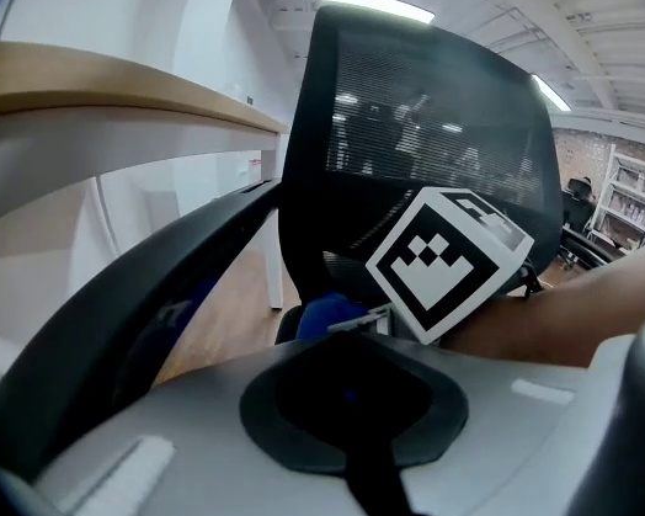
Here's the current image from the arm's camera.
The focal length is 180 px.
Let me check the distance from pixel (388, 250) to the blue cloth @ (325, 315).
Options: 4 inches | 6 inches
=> 6 inches
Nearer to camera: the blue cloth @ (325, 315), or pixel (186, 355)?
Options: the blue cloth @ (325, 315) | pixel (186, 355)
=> the blue cloth @ (325, 315)
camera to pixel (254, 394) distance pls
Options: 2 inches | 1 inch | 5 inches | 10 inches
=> 2 inches
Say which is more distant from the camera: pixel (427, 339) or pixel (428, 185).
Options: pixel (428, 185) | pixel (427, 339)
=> pixel (428, 185)
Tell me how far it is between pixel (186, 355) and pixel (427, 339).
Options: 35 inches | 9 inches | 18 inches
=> 35 inches
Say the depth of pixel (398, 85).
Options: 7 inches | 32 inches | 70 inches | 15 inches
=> 7 inches
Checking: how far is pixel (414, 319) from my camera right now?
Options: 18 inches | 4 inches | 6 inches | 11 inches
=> 4 inches
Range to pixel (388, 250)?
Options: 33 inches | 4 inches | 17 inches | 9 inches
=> 4 inches
